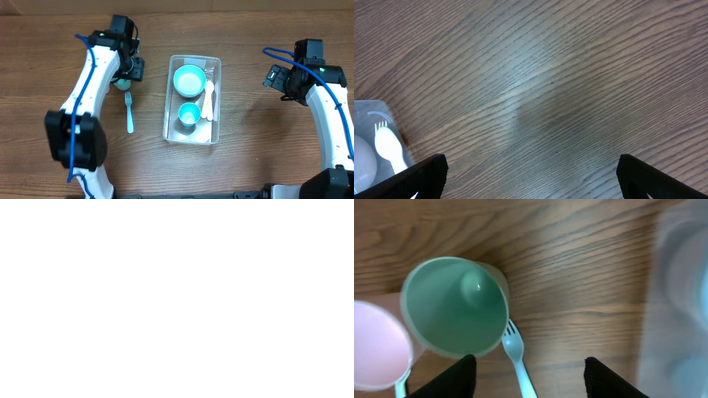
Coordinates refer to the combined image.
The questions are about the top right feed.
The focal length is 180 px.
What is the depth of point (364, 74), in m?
0.268
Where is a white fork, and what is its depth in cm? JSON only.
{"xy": [389, 146], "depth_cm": 25.6}
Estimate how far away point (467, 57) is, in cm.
25.5
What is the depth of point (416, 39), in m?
0.259
